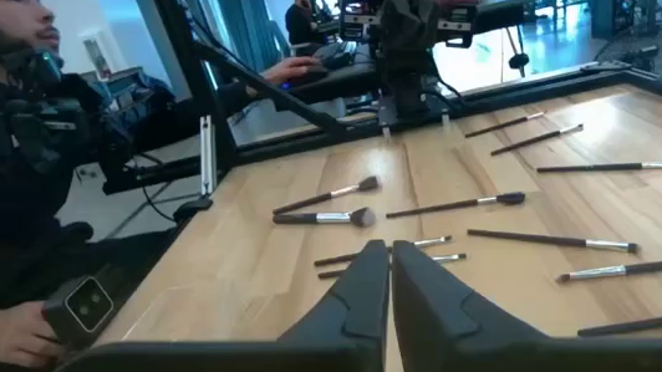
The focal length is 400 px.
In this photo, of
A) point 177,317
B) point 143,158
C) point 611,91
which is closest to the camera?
point 177,317

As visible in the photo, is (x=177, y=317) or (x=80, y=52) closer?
(x=177, y=317)

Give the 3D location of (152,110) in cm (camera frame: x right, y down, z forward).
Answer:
(-37.9, -16.1, 88.1)

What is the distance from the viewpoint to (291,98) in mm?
732

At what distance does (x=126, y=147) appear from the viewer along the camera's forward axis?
0.82 m

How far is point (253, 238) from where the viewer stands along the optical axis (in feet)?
1.68

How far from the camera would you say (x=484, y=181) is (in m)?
0.48

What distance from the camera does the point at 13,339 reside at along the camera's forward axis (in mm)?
395

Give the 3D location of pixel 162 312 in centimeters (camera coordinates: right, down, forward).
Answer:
(-17.0, 12.9, 41.7)

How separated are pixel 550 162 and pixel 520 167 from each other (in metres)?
0.04

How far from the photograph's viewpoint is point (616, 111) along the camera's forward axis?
561mm

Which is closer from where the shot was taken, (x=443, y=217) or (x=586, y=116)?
(x=443, y=217)

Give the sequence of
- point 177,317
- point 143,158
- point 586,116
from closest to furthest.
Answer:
point 177,317, point 586,116, point 143,158

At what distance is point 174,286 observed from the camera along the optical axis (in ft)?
1.50

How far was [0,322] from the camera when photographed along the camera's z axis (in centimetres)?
40.1

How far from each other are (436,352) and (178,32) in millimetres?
743

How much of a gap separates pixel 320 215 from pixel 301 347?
464 millimetres

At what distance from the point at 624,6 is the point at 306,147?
4298 millimetres

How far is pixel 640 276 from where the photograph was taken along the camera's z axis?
0.29 meters

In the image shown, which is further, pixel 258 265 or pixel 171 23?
pixel 171 23

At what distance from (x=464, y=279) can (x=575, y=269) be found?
88 millimetres

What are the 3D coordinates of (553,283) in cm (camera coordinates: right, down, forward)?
(17.5, 7.7, 30.7)

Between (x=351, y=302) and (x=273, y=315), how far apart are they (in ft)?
1.04
